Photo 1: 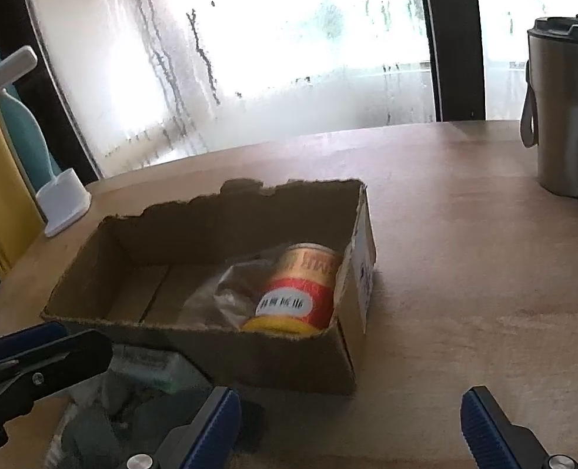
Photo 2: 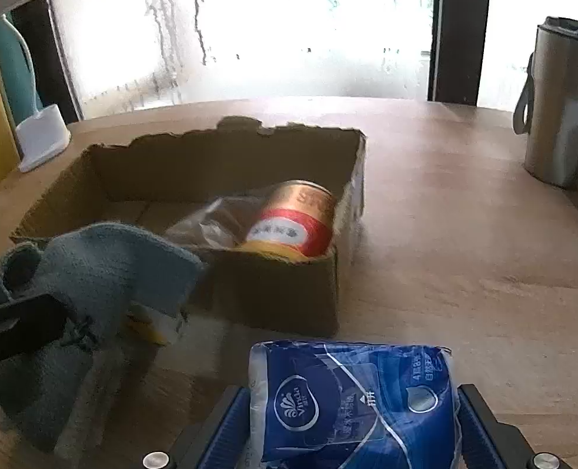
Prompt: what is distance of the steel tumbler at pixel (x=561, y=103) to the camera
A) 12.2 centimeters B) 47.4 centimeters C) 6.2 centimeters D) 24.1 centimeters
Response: D

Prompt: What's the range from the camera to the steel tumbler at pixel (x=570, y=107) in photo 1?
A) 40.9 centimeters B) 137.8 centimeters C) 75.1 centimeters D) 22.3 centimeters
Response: D

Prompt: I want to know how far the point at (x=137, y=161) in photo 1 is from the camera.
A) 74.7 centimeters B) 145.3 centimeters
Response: A

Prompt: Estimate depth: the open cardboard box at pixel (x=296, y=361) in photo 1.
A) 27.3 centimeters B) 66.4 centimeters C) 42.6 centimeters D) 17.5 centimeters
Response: D

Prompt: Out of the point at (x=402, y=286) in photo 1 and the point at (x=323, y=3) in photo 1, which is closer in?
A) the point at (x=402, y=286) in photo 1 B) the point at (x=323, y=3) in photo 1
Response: A

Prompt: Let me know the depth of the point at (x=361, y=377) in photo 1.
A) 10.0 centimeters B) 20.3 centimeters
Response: B

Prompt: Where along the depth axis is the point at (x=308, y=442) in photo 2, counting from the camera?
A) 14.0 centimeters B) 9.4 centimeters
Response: B

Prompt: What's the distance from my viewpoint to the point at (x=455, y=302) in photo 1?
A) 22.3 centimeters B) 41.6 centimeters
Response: A

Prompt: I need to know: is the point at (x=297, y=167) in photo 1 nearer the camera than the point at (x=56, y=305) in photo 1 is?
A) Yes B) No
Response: B

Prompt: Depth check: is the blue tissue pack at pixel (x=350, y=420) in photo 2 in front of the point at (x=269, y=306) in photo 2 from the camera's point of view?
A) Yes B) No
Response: A

